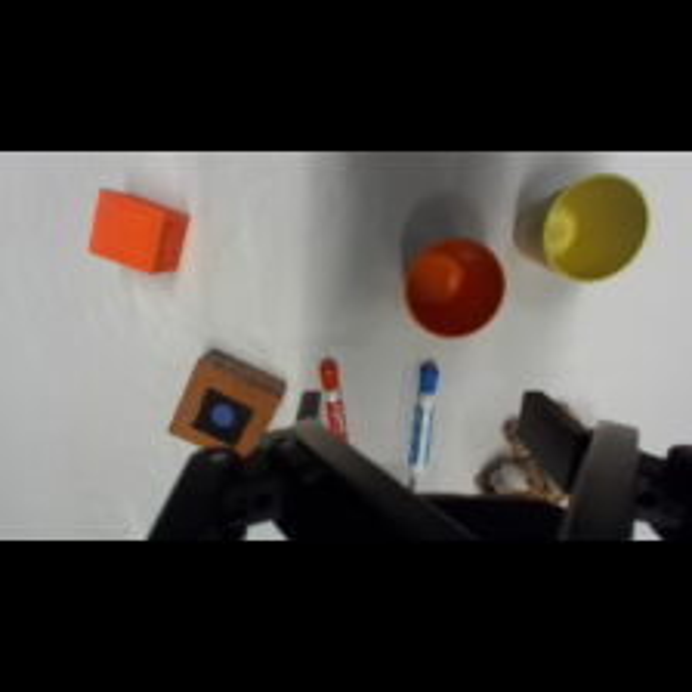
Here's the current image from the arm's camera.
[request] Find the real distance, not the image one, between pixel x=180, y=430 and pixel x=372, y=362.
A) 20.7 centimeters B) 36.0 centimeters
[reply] A
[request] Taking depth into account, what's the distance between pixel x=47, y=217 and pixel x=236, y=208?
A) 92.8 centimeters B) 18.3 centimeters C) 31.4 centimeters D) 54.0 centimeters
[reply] B
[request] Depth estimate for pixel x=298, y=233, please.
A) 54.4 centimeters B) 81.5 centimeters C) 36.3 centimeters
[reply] C
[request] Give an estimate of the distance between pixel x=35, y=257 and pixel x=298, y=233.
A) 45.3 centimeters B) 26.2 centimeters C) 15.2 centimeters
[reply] B
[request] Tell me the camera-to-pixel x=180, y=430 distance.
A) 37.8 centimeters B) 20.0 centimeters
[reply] A
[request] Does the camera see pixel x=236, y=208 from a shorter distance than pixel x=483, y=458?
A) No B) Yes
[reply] B
